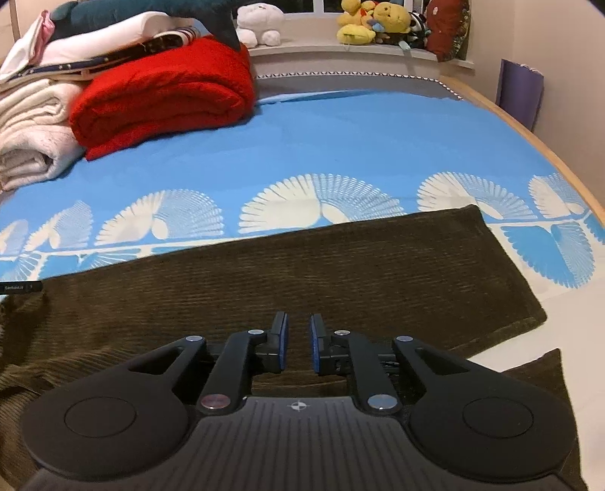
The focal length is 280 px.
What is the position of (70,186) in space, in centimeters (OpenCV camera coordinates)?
(-67.2, -19.9, 60.4)

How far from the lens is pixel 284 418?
5.2 centimetres

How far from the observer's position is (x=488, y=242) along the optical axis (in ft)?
1.223

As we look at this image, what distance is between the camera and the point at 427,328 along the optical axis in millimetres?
294

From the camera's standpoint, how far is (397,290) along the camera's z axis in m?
0.332

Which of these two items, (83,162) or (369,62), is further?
(369,62)

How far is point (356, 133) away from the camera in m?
0.627

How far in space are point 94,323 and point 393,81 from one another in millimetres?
1210

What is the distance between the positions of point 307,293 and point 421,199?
0.271 m

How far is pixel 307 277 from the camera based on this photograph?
355 mm

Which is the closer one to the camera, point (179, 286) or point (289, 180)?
point (179, 286)

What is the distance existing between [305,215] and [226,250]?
135 mm

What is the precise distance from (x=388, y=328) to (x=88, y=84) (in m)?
1.044

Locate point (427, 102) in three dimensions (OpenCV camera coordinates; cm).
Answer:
(42.3, -50.7, 78.0)

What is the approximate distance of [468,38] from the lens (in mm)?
802

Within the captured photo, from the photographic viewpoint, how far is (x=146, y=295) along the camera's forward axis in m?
0.344

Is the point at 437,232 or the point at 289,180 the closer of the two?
the point at 437,232

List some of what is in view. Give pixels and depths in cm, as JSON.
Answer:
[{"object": "pants", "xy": [303, 264], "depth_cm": 36.8}, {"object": "folded red blanket", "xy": [166, 94], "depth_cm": 57.8}]
